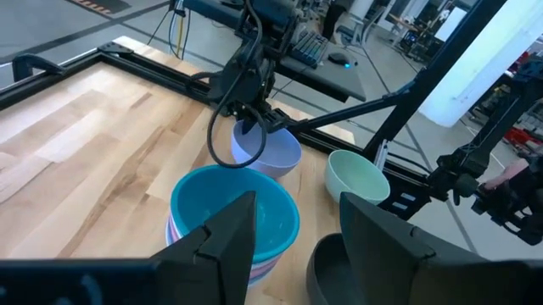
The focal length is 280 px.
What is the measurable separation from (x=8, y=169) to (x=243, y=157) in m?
0.355

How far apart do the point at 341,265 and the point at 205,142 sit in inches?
14.84

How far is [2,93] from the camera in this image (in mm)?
479

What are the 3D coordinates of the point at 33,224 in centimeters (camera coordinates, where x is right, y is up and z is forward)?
(-31.4, -9.1, 35.5)

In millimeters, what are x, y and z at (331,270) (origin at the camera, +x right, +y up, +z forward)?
(97, -196, 465)

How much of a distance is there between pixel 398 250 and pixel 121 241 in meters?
0.416

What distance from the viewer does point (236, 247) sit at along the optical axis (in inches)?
2.83

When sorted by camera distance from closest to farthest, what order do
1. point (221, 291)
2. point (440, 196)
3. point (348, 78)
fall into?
1. point (221, 291)
2. point (440, 196)
3. point (348, 78)

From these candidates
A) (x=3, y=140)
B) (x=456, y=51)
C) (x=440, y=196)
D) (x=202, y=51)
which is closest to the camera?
(x=3, y=140)

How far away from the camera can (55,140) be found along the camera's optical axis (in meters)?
0.464

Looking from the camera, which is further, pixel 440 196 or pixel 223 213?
pixel 440 196

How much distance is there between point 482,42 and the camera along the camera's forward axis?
3.458m

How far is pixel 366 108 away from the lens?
72.0 cm

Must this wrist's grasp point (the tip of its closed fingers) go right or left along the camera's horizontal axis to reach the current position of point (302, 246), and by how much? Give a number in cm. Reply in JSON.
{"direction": "right", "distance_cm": 4.3}

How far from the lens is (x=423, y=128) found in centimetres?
372.8

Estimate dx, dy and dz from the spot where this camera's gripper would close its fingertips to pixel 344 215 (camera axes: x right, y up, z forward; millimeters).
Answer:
(15, -3, -11)

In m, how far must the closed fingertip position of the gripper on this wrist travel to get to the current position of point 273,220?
0.281

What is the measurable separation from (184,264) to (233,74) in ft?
1.341

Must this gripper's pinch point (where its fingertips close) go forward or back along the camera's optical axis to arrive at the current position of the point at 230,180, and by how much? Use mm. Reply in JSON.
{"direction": "forward", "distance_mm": 289}

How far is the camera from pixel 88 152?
473 millimetres

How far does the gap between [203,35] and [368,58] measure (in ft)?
8.580

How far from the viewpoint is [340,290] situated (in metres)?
0.450

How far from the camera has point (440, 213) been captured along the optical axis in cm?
228.4

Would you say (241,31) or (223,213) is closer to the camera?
(223,213)

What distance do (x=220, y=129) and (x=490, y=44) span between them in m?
4.181

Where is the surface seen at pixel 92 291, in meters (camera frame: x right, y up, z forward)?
(-0.024, -0.018, 0.036)

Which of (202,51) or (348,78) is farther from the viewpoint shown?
(202,51)
